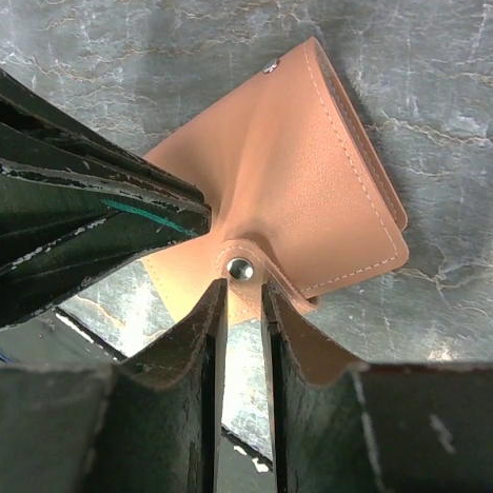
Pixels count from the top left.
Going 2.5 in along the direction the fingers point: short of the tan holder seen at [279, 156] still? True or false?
False

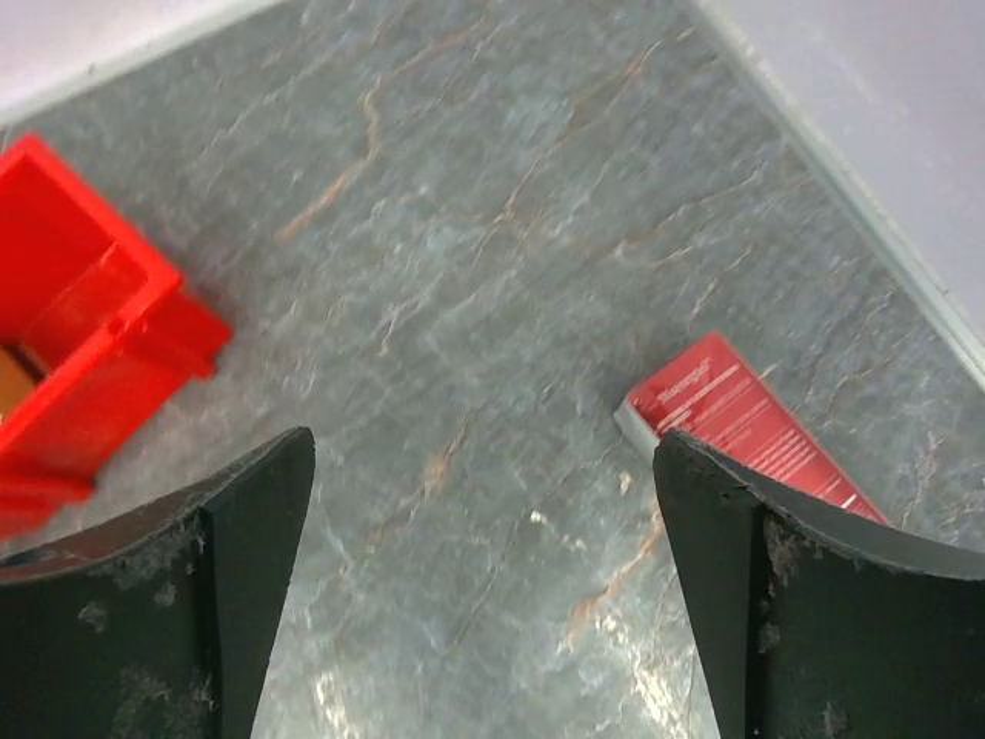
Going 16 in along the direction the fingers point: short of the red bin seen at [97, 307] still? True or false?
False

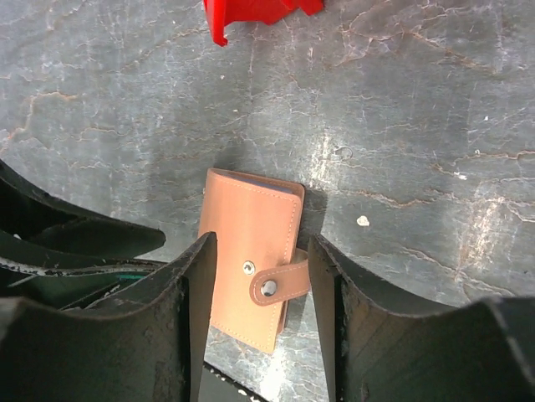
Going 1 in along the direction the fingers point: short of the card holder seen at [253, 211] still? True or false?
True

